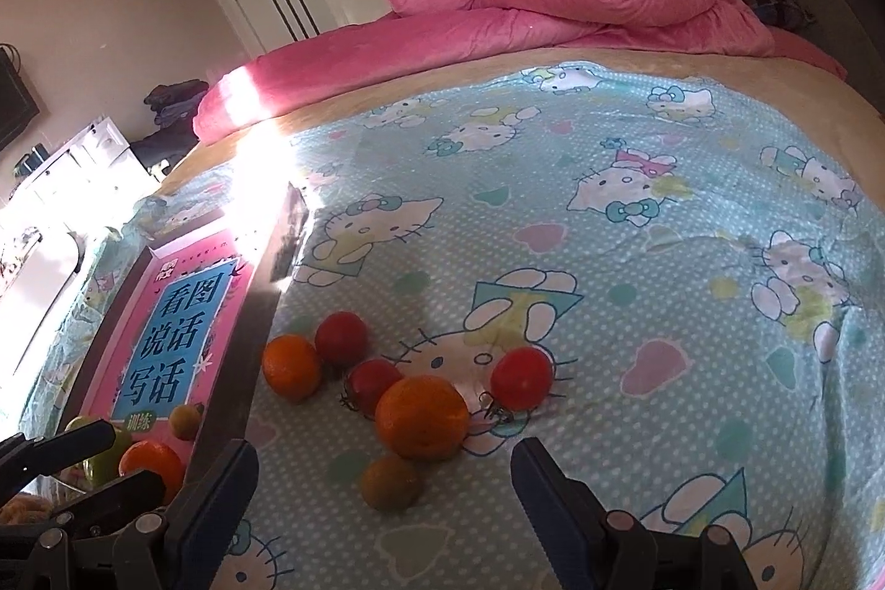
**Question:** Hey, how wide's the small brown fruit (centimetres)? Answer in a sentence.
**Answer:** The span of the small brown fruit from edge to edge is 2.6 cm.

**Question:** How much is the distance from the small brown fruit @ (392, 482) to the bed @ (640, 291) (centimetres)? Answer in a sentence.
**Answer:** Between the small brown fruit and the bed, the distance is 16.6 cm.

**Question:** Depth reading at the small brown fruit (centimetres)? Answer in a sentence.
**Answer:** The small brown fruit sits 15.8 cm from the camera.

